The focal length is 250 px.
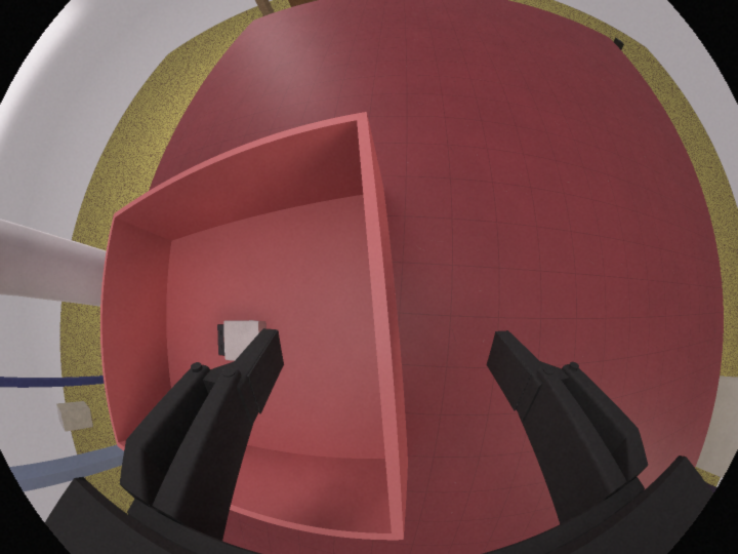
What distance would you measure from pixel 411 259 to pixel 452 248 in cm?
3.2

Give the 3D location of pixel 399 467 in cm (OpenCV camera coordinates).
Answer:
(1.2, 7.7, 8.2)

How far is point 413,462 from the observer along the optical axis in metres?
0.153

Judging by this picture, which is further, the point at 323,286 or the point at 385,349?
the point at 323,286

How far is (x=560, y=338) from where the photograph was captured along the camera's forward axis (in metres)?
0.152

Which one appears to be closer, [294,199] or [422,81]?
[294,199]

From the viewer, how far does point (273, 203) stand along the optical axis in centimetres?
19.0

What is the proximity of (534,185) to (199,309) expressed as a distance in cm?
32.3

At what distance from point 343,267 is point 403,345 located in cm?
7.1

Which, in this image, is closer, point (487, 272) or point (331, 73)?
point (487, 272)

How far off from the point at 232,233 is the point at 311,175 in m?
0.103

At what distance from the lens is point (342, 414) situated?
166 mm

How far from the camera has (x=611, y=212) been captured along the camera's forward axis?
0.518 feet

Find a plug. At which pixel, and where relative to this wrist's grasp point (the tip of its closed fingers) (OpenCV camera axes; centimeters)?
[237,337], offset (-11.3, 1.2, 6.3)

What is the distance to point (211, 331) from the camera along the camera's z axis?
0.638 feet

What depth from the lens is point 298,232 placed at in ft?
0.644

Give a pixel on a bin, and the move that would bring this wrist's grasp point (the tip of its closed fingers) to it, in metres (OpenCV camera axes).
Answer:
(288, 275), offset (-0.072, -0.036, 0.077)

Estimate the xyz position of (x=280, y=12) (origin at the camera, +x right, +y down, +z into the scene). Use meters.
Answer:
(-0.204, -0.608, 0.327)

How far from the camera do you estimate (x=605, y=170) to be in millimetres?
165
